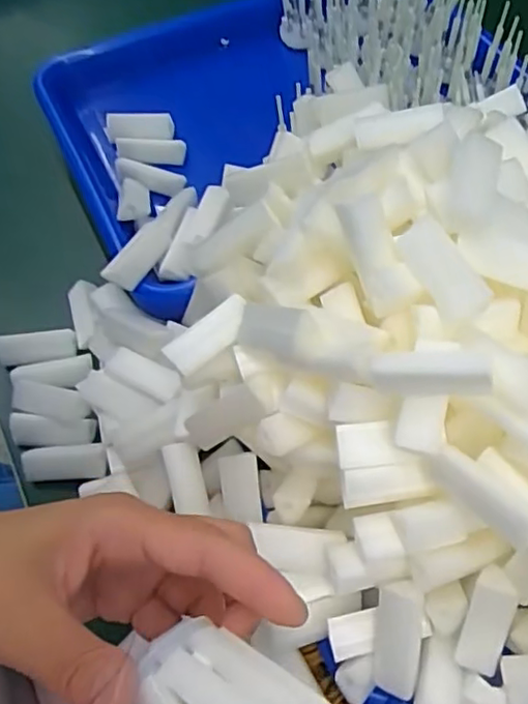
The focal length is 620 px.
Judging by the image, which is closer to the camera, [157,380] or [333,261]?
[333,261]

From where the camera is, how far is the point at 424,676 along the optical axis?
0.268 meters

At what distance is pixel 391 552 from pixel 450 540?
25 millimetres

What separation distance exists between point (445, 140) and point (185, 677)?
0.237 m

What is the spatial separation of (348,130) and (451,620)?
0.248 metres

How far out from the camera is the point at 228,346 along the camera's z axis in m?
0.293

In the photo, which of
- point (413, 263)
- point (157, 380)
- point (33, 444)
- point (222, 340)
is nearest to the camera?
point (413, 263)

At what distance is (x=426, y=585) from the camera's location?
25.6 cm

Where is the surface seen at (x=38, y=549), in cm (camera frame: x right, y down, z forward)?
(-7.8, 7.0, 23.7)

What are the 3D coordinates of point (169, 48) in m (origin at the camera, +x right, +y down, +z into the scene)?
(-0.073, -0.248, 0.506)

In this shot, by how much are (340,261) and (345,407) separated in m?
0.068

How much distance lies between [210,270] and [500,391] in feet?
0.517

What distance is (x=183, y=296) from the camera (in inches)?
14.71

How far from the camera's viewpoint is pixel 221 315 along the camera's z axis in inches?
11.65

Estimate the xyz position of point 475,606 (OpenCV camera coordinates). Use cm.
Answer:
(9.2, 10.8, 26.0)

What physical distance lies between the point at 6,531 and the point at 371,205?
18.8cm

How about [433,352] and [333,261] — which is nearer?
[433,352]

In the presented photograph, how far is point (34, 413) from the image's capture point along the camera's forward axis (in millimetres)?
385

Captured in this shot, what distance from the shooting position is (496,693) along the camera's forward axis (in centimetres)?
25.6

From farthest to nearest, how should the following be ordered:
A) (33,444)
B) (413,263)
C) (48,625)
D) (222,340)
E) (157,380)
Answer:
(33,444), (157,380), (222,340), (413,263), (48,625)

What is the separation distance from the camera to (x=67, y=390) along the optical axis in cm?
37.9

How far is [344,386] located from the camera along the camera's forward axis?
25.4cm
